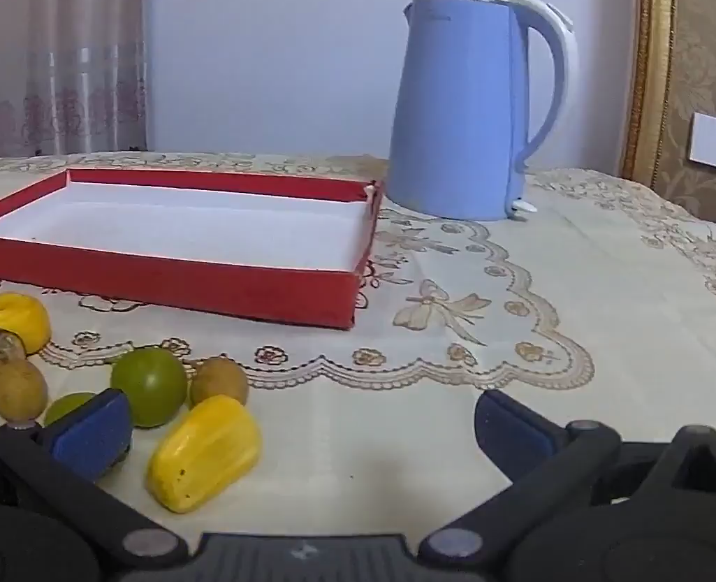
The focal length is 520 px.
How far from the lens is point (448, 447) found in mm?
220

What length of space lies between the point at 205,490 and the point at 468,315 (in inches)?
8.22

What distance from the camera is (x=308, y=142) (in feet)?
4.033

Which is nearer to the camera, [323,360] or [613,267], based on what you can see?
[323,360]

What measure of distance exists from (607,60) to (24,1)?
4.233 feet

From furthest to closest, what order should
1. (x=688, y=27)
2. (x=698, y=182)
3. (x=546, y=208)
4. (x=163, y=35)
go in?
1. (x=163, y=35)
2. (x=698, y=182)
3. (x=688, y=27)
4. (x=546, y=208)

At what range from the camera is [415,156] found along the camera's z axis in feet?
1.702

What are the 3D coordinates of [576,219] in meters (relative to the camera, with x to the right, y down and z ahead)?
(0.249, -0.078, 0.549)

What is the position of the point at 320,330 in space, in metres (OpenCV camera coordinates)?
(-0.022, 0.023, 0.300)

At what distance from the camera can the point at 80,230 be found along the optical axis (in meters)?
0.399

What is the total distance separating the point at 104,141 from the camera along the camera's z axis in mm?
1286

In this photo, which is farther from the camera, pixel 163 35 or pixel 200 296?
pixel 163 35

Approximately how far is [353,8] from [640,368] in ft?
3.406

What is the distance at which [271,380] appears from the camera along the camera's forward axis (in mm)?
255

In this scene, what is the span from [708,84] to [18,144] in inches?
57.41

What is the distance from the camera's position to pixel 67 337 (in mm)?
262

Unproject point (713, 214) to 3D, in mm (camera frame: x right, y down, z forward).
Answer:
(687, -134, 821)

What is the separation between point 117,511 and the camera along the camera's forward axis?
0.201 ft

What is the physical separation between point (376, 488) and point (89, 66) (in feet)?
4.494

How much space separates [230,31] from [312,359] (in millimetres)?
1168

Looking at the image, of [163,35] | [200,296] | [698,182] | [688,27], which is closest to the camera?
[200,296]

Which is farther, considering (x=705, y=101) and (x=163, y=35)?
(x=163, y=35)

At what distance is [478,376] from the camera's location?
0.271m
